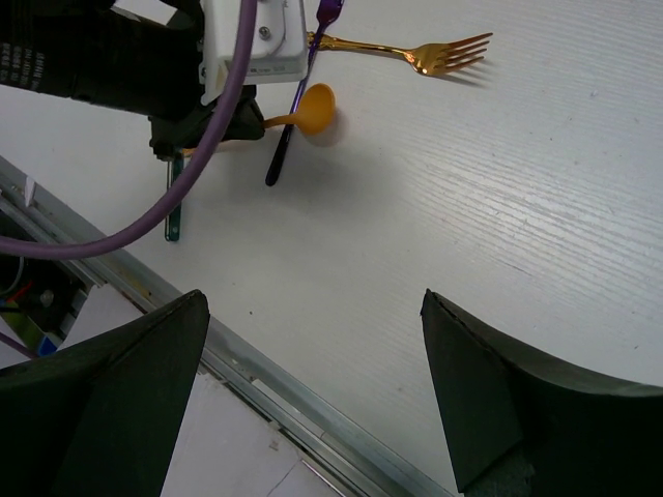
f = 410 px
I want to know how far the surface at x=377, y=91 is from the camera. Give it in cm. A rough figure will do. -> Approx. 34 cm.
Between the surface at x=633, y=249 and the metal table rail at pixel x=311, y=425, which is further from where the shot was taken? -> The metal table rail at pixel x=311, y=425.
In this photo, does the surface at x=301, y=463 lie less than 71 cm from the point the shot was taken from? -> Yep.
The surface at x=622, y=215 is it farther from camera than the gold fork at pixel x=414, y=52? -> Nope.
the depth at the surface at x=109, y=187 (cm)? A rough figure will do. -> Approx. 45 cm.
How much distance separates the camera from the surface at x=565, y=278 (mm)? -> Approx. 263 mm.
